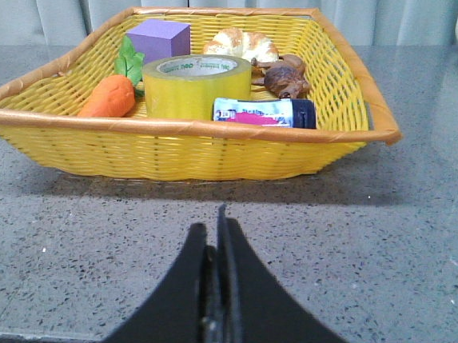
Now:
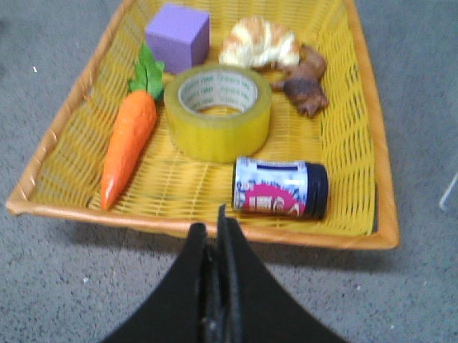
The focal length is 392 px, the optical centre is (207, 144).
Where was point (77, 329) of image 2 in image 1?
[13, 261]
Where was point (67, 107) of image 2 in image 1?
[40, 71]
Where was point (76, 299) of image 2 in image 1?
[19, 237]
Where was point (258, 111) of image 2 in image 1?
[238, 71]
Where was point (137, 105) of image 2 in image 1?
[113, 82]
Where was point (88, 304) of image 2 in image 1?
[33, 240]
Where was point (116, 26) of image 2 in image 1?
[99, 34]
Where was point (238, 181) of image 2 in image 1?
[217, 110]
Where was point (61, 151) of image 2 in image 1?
[26, 98]
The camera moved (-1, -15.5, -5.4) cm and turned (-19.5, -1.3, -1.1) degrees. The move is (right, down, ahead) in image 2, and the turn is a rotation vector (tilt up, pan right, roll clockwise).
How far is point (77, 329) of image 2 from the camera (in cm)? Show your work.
Same point in image 1: (13, 261)
Lens distortion: small
Without the rotation = (13, 261) rotated by (19.5, 1.3, 1.1) degrees = (30, 120)
Disparity in y = 120 − 329 = -209 px
Pixels from centre = 120 − 144 = -24 px
Depth = (focal length × move down − pixels from centre × move ahead) ÷ disparity = (392 × (-15.5) − (-24) × (-5.4)) ÷ (-209) = (-6076 − 129.6) ÷ (-209) = -6205.6 ÷ (-209) = 29.7 cm
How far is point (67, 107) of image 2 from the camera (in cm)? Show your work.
Same point in image 1: (40, 71)
Lens distortion: small
Without the rotation = (40, 71) rotated by (19.5, 1.3, 1.1) degrees = (32, -85)
Disparity in y = -85 − 107 = -192 px
Pixels from centre = -85 − 144 = -229 px
Depth = (focal length × move down − pixels from centre × move ahead) ÷ disparity = (392 × (-15.5) − (-229) × (-5.4)) ÷ (-192) = (-6076 − 1236.6) ÷ (-192) = -7312.6 ÷ (-192) = 38.1 cm
